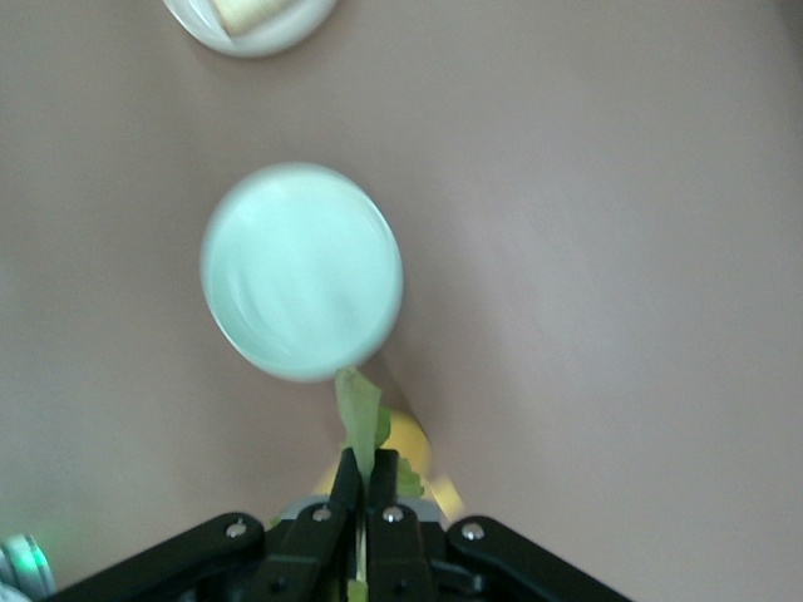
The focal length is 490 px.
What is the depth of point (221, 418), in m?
0.515
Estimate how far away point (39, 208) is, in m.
0.542
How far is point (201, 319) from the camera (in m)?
0.514
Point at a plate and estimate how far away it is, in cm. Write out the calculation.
Location: (303, 279)
Edges: (213, 315), (388, 228)
Apparent size = √((388 - 213)² + (315 - 228)²) = 195 px
Actual size ≈ 19.6 cm
Distance from the camera = focal length · actual size / apparent size = 490 · 19.6 / 195 = 49.3 cm
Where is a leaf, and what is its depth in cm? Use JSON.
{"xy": [358, 394], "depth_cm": 16.2}
